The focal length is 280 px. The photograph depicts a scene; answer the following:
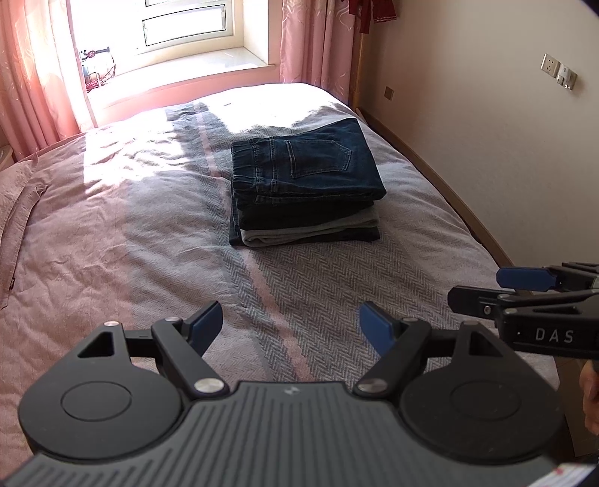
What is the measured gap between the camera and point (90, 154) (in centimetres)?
80.8

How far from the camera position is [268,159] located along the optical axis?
51.4 centimetres

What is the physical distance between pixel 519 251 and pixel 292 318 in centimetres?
135.5

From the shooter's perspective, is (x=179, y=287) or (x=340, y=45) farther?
(x=340, y=45)

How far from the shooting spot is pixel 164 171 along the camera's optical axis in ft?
2.36

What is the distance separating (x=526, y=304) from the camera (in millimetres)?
100

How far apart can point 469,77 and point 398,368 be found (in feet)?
5.42

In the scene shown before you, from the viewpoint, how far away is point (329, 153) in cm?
52.7

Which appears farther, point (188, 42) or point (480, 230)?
point (188, 42)

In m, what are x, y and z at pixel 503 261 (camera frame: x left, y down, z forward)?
(-1.133, 0.078, 1.214)

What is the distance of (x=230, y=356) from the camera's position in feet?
1.28

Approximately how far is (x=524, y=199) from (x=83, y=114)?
2373 mm

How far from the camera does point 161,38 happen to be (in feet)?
5.51

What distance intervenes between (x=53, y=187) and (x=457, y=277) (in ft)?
4.00

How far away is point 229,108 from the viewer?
3.120 feet

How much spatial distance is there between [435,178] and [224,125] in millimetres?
1378

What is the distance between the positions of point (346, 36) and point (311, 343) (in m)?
1.81

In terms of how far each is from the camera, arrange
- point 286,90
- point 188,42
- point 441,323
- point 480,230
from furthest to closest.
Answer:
point 188,42 → point 480,230 → point 286,90 → point 441,323

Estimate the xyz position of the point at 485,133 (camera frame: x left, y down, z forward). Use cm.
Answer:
(-100.5, -59.1, 113.8)

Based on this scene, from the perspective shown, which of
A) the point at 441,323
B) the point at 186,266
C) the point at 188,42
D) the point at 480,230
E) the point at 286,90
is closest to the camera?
the point at 441,323

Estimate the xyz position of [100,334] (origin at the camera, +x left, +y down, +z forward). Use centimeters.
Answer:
(6.6, 3.0, 7.8)

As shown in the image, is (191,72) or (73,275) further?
(191,72)

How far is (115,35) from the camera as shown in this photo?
1.40 metres
